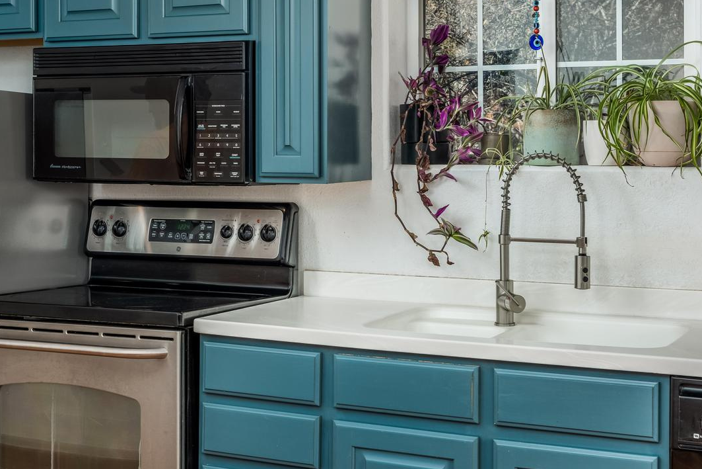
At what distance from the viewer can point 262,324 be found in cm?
275

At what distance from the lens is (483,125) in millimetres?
3200

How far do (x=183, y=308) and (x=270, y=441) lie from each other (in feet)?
1.39

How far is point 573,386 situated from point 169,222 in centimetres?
149

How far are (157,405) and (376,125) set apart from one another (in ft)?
3.36

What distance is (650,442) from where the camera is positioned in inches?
93.4

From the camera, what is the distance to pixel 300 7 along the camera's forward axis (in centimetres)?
294

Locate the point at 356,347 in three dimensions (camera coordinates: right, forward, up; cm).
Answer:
(1, 262, -26)

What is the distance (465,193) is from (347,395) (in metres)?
0.78

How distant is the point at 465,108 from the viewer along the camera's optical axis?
10.5ft

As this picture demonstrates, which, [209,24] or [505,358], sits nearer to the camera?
[505,358]

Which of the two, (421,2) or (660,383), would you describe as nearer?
(660,383)

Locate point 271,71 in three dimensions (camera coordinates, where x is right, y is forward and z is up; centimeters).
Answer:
(-22, 298, 44)

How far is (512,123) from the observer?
10.3ft

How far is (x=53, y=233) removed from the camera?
3384 mm

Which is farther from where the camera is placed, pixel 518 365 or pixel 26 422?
pixel 26 422

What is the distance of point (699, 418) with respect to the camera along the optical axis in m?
2.33

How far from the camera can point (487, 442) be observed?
99.3 inches

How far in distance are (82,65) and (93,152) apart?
26 cm

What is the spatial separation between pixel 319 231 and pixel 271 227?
0.49 feet

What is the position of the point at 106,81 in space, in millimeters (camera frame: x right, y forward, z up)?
(-707, 3151, 443)
